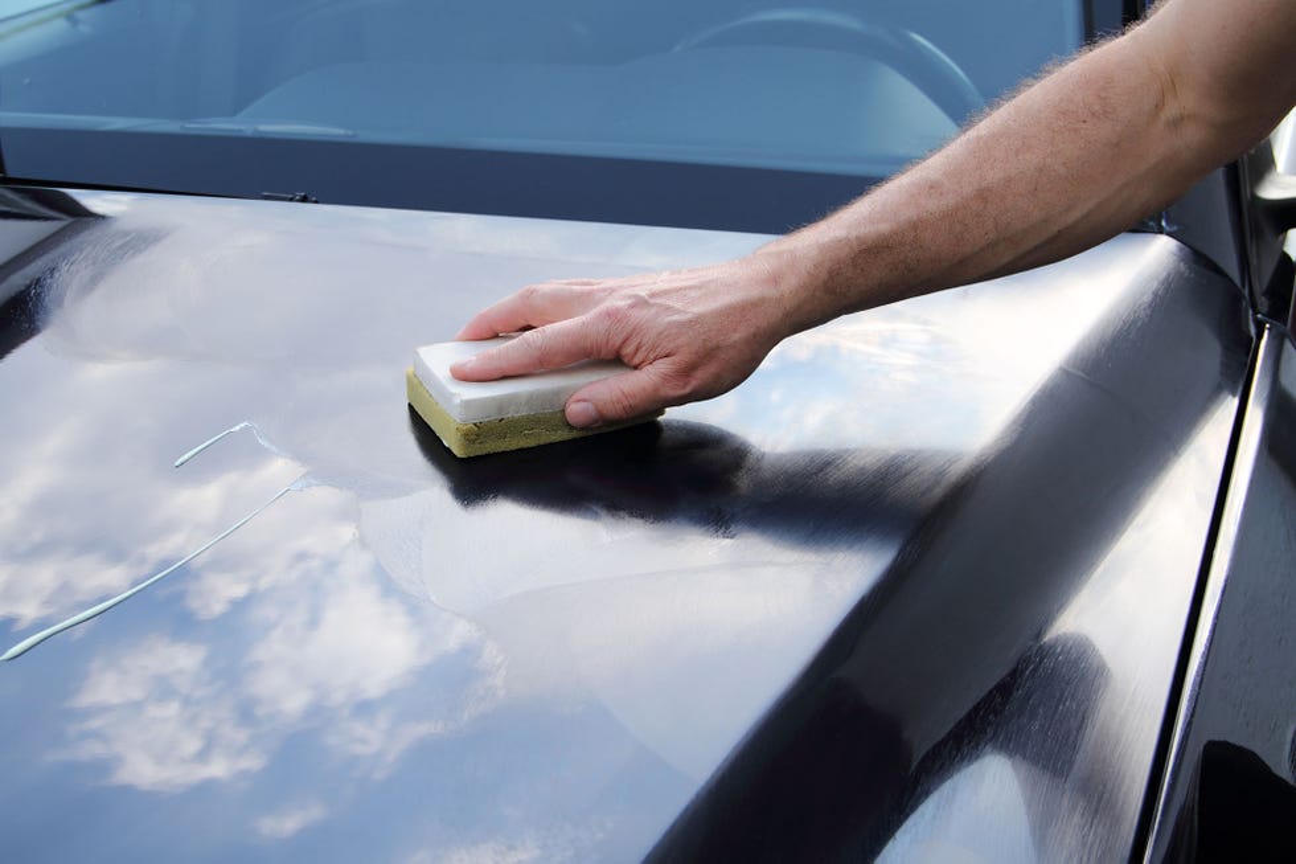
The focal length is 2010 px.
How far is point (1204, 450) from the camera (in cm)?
108.8
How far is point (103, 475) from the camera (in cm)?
99.7
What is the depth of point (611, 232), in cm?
123.2
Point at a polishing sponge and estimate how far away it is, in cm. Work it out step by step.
Location: (497, 400)
Edges: (407, 394), (659, 413)
Size in pixels = √((659 - 407)² + (413 - 394)²) = 253 px
Actual size ≈ 13.0 cm
Distance from the camera = focal length · actual size / size in pixels = 2010 · 13.0 / 253 = 103.3 cm
